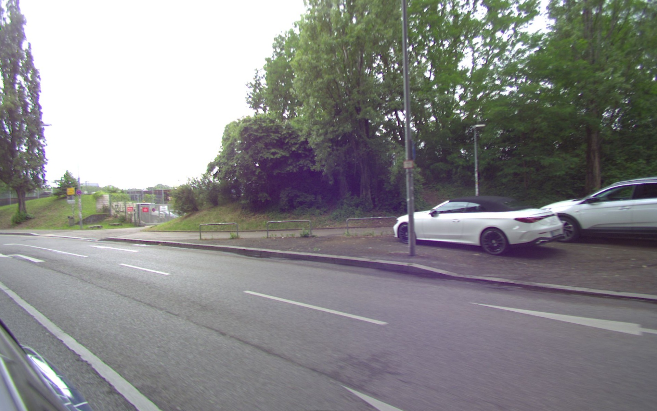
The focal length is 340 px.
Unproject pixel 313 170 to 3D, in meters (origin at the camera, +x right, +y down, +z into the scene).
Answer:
(-0.56, -1.84, 18.95)

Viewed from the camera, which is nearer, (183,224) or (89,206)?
(183,224)

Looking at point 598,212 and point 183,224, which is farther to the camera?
point 183,224

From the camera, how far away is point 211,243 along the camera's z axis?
47.7 feet

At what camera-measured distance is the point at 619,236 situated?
29.0ft

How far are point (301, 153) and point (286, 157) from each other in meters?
0.81

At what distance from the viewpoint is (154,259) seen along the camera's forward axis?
1134cm

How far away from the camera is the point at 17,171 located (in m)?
34.1

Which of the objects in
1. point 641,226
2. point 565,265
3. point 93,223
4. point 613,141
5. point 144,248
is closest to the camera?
point 565,265

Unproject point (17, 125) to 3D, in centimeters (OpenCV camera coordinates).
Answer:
(-3333, -839, 3721)

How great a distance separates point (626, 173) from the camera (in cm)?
1668

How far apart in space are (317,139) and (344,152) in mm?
2243

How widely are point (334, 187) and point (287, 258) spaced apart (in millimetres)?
11053

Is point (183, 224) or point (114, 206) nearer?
point (183, 224)

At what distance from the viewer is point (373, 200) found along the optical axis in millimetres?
18927

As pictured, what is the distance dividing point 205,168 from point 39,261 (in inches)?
425

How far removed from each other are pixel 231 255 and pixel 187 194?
13.1 meters

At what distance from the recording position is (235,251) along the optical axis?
12.2 metres

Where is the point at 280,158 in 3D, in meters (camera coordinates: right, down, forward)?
(-2.34, -2.47, 18.76)

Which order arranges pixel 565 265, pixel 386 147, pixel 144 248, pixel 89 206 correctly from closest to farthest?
pixel 565 265
pixel 144 248
pixel 386 147
pixel 89 206

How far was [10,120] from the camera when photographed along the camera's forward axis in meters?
35.1

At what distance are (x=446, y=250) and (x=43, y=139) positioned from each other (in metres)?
44.5

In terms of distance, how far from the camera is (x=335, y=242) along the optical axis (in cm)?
1223
